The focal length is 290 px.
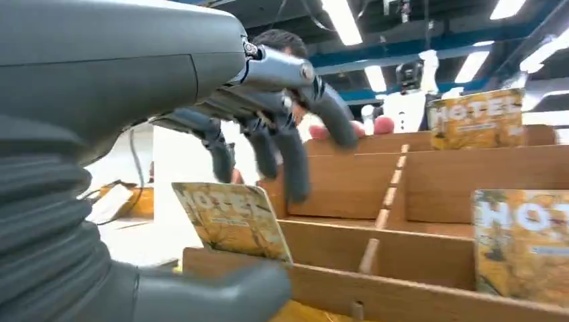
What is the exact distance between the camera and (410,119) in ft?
5.740

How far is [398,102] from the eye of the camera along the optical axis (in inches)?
71.02

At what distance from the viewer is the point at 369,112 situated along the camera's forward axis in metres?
1.951

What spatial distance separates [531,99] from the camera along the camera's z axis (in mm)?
3846
